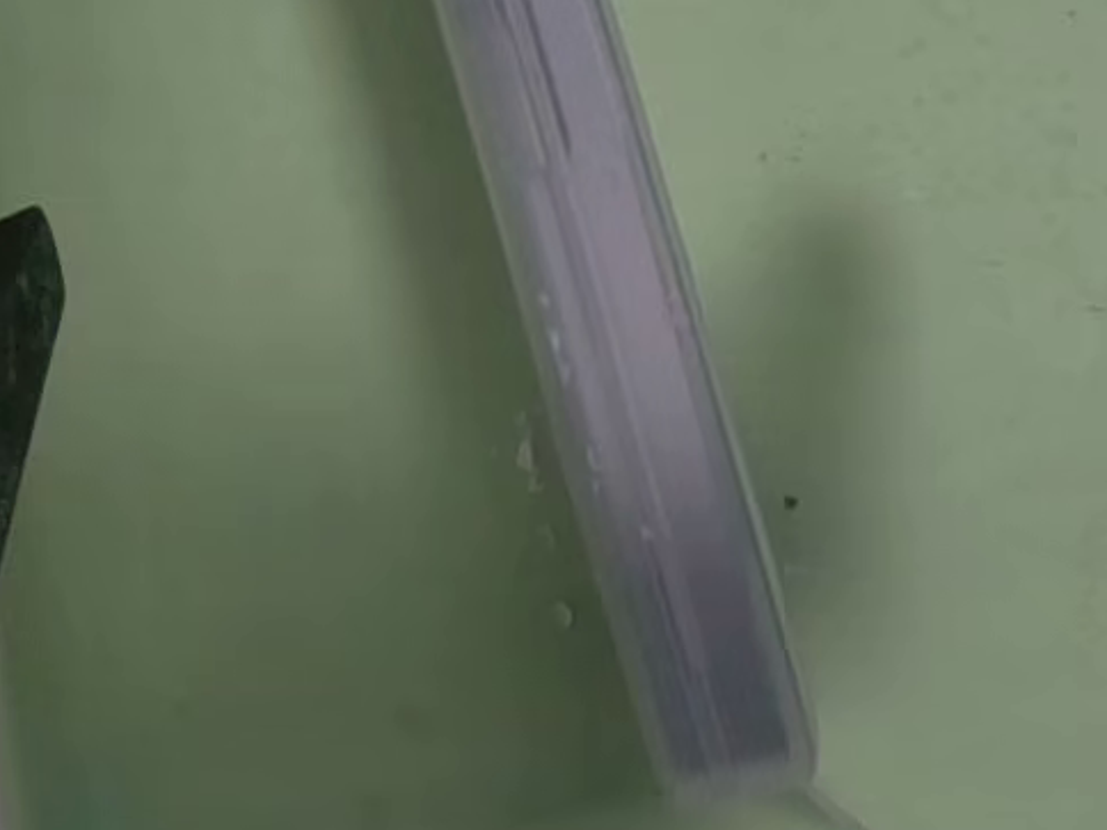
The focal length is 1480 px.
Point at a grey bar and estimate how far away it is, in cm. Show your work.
Location: (575, 190)
Edges: (493, 200), (652, 155)
Span in the image = sqrt((652 - 493)^2 + (200 - 155)^2) = 165 px
Actual span: about 1.5 cm
Distance = focal length * actual span / span in the image = 1480 * 1.5 / 165 = 13.5 cm
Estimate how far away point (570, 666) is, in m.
0.162
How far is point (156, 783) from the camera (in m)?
0.161
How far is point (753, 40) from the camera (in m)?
0.171
